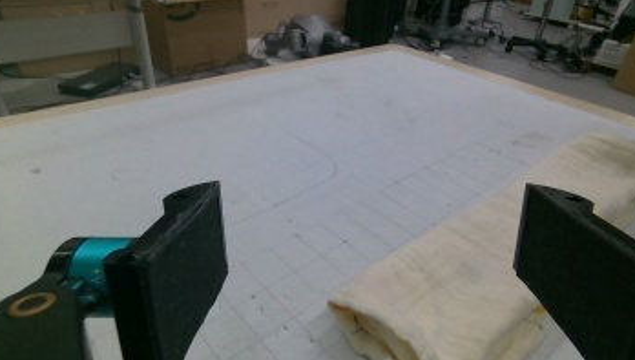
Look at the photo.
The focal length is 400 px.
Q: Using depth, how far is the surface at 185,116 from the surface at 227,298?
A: 233 mm
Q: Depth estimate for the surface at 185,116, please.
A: 388 mm
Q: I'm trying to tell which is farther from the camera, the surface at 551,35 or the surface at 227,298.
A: The surface at 551,35
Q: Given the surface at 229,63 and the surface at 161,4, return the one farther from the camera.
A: The surface at 229,63
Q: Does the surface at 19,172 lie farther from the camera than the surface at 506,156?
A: No
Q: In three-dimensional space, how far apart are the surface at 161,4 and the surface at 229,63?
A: 530 mm
